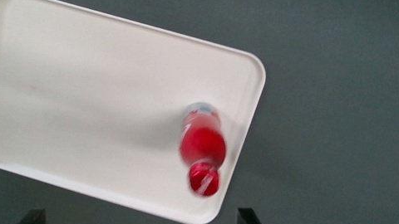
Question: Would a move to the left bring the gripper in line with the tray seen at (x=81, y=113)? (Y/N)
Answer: Y

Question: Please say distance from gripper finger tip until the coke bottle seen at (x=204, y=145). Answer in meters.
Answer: 0.180 m

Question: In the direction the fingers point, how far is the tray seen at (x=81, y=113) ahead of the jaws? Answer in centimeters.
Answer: 31.1 cm

